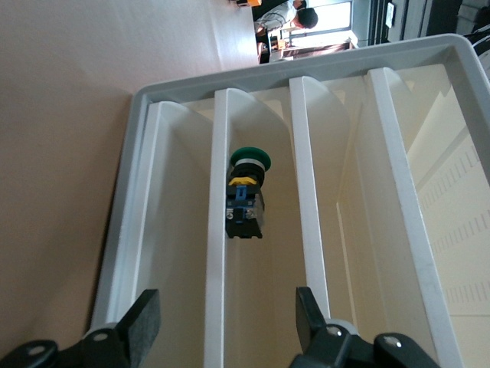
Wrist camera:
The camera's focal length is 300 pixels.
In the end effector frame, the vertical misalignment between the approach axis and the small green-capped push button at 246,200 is 0.046 meters up.
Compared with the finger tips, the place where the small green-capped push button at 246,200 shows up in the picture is higher.
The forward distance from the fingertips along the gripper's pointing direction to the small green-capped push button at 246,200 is 0.073 meters.
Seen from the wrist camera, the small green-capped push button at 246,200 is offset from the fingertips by 0.010 meters to the right.
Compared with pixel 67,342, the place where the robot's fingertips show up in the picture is higher.
